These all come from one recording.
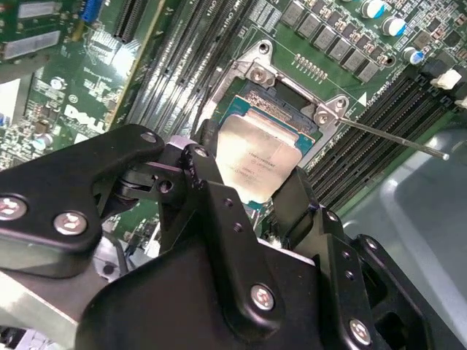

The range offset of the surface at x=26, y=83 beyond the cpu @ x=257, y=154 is 1.2 in.
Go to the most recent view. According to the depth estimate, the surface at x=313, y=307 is 3.0 in from the camera.
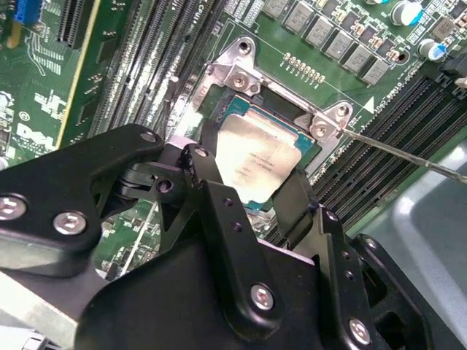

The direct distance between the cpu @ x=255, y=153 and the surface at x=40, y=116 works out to 4.6 in.
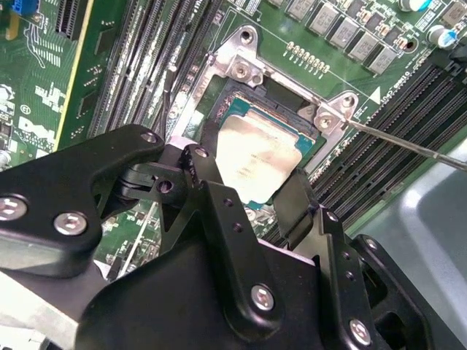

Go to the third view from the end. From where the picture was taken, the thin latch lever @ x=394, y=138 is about 5.2 in away.
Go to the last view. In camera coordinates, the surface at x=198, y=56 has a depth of 5.1 in.
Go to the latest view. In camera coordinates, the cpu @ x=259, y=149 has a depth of 5.6 in.
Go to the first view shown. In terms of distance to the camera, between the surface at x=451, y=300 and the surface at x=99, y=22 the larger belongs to the surface at x=99, y=22.
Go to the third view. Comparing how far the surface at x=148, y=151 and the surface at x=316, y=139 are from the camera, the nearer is the surface at x=148, y=151.
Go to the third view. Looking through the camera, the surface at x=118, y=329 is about 2.0 in away.
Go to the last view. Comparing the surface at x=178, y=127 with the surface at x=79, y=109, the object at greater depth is the surface at x=178, y=127.
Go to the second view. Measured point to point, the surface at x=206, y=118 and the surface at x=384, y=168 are 3.9 in apart.
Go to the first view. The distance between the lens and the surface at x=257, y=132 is 5.4 in.
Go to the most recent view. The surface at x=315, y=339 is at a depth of 2.6 in.
